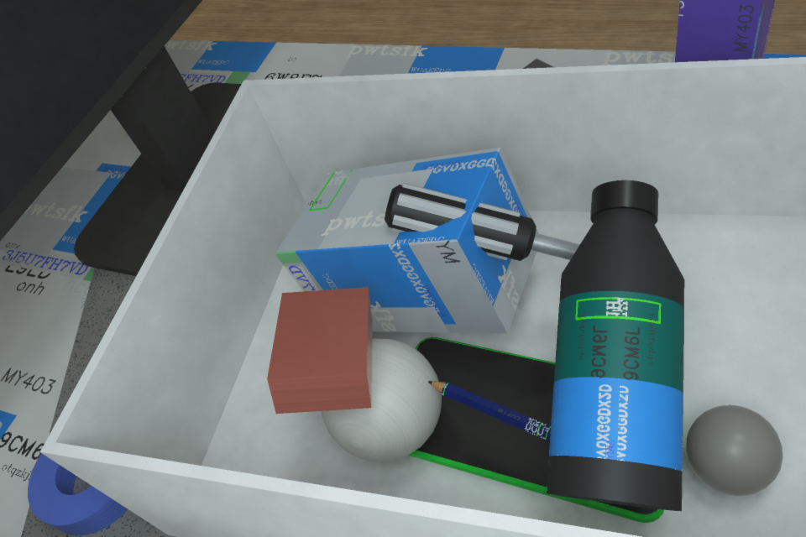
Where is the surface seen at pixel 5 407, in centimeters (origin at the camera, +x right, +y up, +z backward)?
(-28.2, -9.9, -50.1)

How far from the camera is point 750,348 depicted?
396 millimetres

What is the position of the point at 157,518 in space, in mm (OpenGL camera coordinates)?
(-132, -134, -379)

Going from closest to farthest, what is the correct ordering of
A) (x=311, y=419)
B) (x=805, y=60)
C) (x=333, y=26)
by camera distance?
(x=805, y=60) → (x=311, y=419) → (x=333, y=26)

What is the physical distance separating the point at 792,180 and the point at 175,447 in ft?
1.296

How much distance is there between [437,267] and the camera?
1.213 ft

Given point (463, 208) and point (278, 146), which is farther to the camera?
point (278, 146)

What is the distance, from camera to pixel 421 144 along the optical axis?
46.7 cm

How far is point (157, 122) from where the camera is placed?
0.536m

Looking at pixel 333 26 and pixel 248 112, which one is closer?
pixel 248 112

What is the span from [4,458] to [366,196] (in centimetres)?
30.4

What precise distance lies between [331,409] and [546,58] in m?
0.393

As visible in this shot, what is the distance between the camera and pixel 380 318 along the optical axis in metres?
0.428

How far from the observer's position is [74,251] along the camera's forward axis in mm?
572

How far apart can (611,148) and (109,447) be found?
0.329 m

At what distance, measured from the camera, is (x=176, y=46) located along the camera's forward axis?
2.469 ft

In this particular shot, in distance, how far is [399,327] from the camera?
0.428m

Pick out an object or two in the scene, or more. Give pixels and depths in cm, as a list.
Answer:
- ball (734, 450): 32.5 cm
- block (322, 351): 33.4 cm
